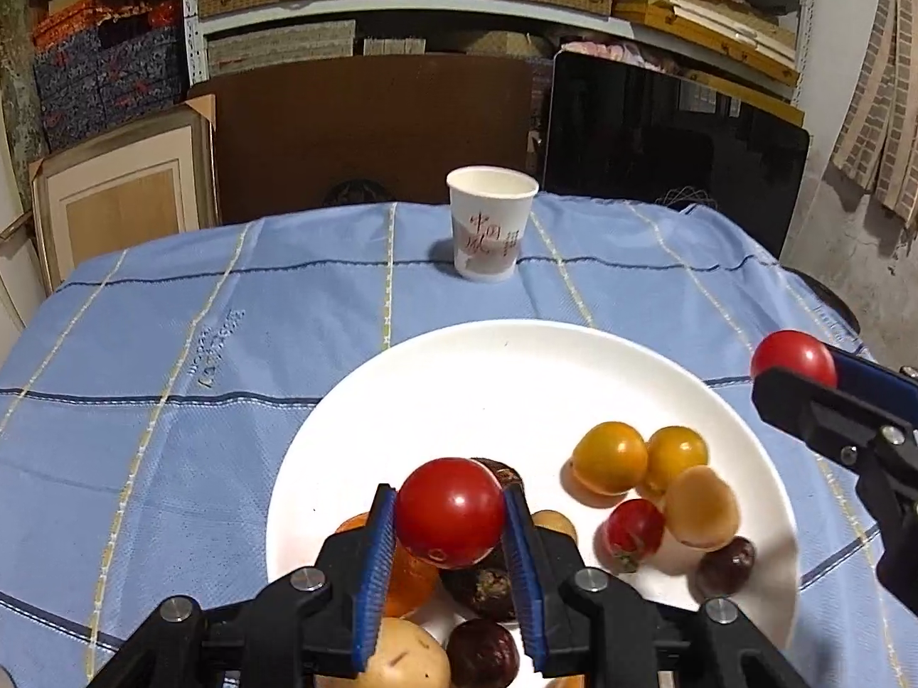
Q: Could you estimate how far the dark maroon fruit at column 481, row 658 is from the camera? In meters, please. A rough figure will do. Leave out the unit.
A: 0.14
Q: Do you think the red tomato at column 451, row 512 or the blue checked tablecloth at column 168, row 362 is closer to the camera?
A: red tomato
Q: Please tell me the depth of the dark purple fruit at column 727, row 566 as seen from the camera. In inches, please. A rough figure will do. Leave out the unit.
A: 6
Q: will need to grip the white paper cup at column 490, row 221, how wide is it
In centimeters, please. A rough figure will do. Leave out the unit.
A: 6
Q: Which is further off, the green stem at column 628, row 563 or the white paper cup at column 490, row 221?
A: white paper cup
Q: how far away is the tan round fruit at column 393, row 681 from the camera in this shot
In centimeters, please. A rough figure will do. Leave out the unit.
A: 12
